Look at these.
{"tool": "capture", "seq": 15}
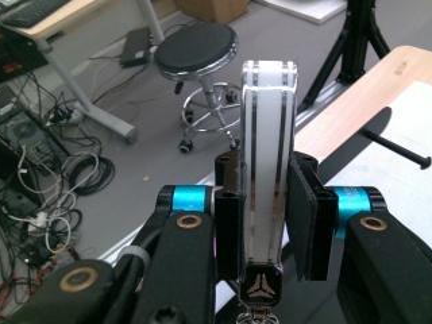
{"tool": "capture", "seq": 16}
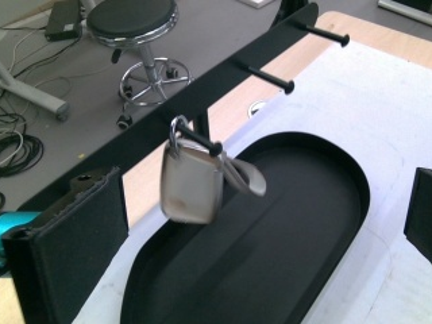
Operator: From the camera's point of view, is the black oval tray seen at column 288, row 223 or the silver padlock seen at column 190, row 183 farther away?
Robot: the black oval tray
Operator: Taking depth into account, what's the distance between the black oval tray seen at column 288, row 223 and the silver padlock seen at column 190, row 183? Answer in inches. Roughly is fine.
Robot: roughly 6 inches
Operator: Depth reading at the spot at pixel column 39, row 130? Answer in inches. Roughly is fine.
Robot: roughly 54 inches
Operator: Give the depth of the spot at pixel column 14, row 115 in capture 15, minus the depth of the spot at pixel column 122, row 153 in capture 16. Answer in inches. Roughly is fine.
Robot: 44 inches
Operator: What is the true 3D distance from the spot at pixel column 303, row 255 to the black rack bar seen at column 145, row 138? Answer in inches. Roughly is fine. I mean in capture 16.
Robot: roughly 8 inches
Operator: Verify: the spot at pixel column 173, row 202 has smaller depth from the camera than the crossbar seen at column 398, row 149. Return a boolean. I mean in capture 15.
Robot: true
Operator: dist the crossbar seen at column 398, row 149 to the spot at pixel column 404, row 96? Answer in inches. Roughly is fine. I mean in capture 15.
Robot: roughly 13 inches
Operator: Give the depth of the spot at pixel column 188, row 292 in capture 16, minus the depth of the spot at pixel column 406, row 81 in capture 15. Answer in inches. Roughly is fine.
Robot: -8 inches
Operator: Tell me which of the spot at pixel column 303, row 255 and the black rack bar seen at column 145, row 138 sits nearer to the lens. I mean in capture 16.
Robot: the black rack bar seen at column 145, row 138
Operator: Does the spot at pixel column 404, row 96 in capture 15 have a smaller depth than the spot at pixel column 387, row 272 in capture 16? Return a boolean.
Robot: false
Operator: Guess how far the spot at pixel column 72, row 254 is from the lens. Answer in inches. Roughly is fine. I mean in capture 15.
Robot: roughly 46 inches
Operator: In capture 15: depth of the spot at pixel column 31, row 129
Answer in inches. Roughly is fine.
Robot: roughly 53 inches
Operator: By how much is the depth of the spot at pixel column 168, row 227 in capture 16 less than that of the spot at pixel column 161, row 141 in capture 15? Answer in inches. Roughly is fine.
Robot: 45 inches
